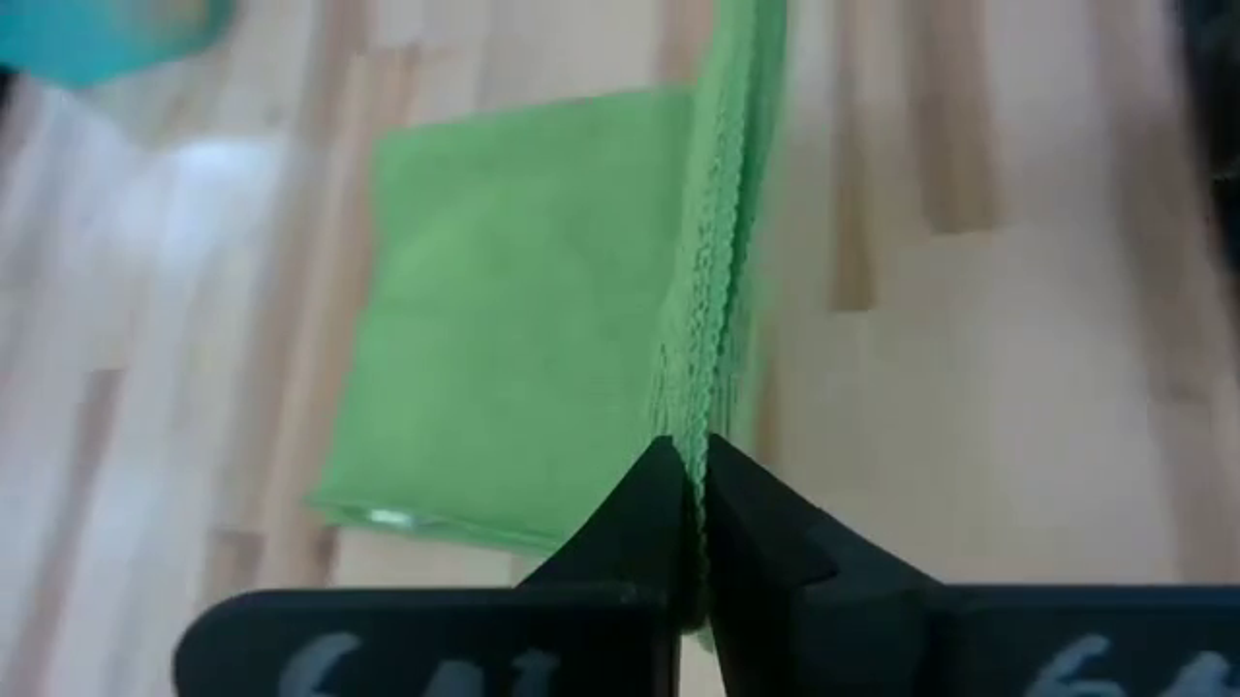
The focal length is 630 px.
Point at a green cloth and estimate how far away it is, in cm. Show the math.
Location: (493, 426)
Endpoints: (470, 541), (537, 109)
Size in the image = sqrt((537 - 470)^2 + (541 - 109)^2) = 437 px
True size: about 19.5 cm
Depth = focal length * true size / size in the image = 630 * 19.5 / 437 = 28.1 cm
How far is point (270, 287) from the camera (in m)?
0.331
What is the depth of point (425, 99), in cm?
32.4
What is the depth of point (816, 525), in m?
0.071
